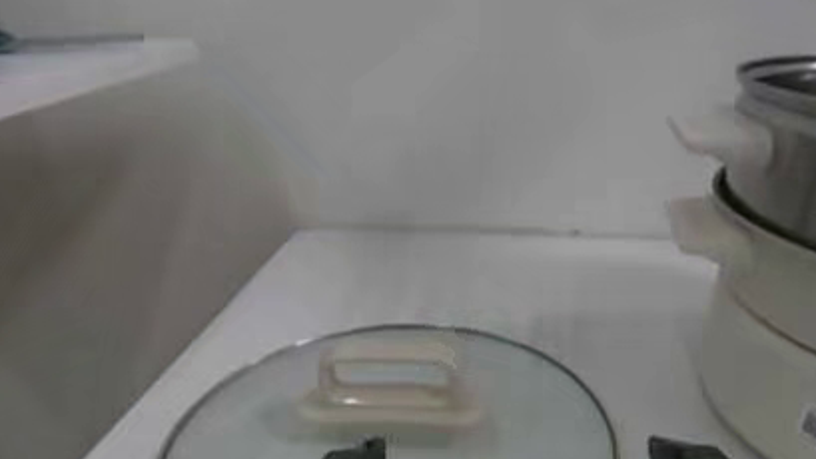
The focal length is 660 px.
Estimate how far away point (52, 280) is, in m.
0.82
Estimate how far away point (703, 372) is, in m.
0.45
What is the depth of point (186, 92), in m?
0.71
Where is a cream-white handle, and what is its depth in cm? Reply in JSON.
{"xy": [711, 236], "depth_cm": 38.3}
